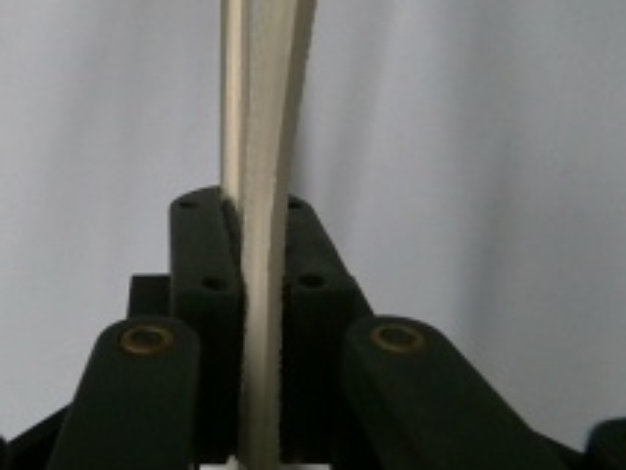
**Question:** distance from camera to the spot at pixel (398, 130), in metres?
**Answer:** 0.164 metres

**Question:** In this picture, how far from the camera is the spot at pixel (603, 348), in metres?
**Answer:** 0.135 metres

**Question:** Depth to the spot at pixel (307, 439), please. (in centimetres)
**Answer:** 8.7 centimetres

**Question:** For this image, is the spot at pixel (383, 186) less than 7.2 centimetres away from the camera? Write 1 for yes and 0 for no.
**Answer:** 0

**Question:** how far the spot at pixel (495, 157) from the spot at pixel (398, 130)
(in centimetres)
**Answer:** 2.4 centimetres

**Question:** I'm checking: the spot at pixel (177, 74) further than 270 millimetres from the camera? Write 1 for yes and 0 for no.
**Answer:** 0

